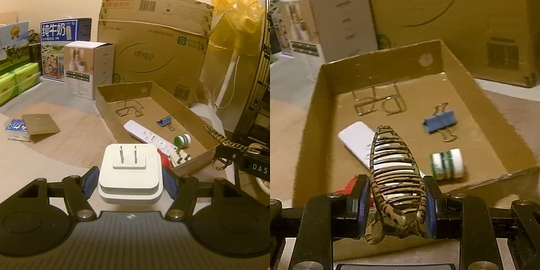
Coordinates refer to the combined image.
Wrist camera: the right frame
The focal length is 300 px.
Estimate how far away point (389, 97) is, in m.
0.49
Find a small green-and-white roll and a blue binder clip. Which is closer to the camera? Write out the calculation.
Small green-and-white roll: pixel (447, 163), depth ≈ 30.1 cm
Blue binder clip: pixel (439, 122), depth ≈ 39.0 cm
Comparison: 30.1 < 39.0
Closer: small green-and-white roll
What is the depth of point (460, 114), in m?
0.41
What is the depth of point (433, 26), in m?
0.51
